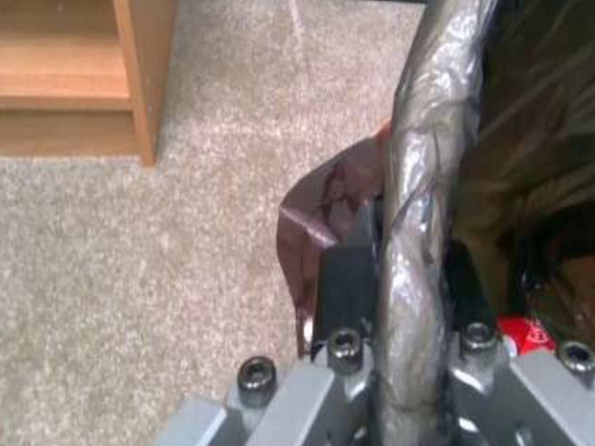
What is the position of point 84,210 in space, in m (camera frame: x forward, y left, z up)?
(0.475, 0.208, 0.010)

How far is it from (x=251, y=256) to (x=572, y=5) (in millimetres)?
365

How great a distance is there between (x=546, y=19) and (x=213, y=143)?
1.477 ft

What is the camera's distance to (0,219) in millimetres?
463

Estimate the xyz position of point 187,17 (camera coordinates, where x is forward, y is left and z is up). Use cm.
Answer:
(67.9, 15.6, 22.3)

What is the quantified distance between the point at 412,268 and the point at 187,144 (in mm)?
468

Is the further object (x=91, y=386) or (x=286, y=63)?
(x=286, y=63)

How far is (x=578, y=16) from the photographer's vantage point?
0.406ft

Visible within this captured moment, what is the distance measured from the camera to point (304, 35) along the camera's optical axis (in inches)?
26.68

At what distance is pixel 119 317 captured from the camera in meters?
0.413

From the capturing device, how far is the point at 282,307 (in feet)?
1.404

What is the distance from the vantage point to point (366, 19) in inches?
28.33

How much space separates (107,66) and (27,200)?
127 millimetres

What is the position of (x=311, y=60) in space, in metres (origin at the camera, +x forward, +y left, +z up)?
(0.643, -0.022, 0.170)

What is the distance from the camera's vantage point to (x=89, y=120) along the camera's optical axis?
0.493 meters

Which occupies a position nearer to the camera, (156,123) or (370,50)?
(156,123)

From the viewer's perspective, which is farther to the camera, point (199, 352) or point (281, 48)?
point (281, 48)

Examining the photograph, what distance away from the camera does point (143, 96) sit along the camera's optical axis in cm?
47.5

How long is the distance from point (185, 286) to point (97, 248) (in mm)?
89

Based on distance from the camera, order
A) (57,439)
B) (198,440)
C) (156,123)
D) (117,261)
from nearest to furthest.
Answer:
(198,440), (57,439), (117,261), (156,123)

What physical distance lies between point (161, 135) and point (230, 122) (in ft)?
0.260

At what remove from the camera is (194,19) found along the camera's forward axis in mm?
673

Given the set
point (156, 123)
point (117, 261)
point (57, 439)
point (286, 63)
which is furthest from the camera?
point (286, 63)
